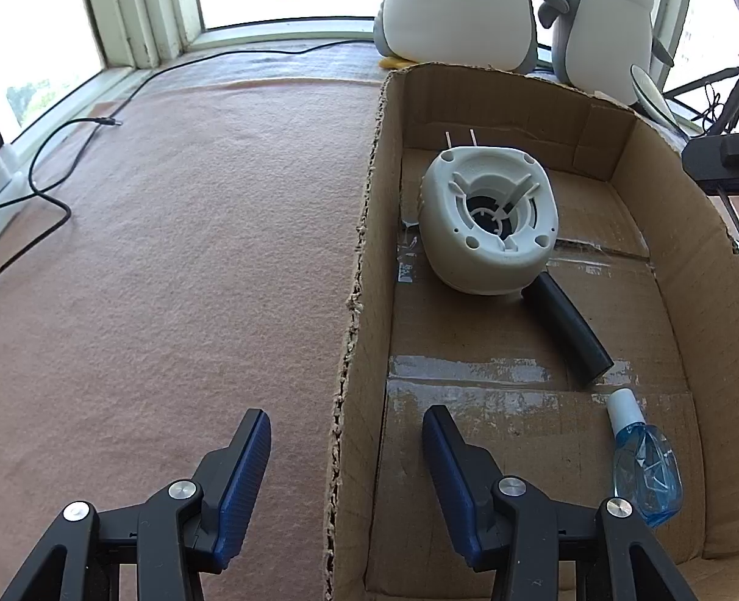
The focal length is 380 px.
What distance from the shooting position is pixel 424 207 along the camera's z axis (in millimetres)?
139

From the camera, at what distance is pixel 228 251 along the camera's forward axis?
18.0 cm

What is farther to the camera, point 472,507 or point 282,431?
point 282,431

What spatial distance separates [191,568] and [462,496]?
62 mm

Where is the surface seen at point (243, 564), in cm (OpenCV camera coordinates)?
(-4.1, 8.9, 9.8)

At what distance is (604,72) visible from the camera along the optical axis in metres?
0.306

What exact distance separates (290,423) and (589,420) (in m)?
0.118

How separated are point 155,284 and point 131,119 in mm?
254

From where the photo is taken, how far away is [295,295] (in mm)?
165

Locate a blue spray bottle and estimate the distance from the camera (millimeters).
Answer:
(644,463), 96 millimeters

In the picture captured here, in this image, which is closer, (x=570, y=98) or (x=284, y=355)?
(x=284, y=355)

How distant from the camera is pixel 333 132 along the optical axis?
0.251 meters

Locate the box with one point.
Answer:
[676, 231]

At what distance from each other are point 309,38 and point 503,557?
1.811 feet

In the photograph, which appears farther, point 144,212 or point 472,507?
point 144,212

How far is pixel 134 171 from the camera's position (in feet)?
0.759

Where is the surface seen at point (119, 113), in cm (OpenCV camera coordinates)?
(-27.1, -21.3, 30.9)

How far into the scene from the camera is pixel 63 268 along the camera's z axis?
0.574 ft

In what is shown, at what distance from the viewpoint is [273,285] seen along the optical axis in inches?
6.60

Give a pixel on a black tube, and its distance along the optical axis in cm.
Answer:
(574, 330), 13.8 cm
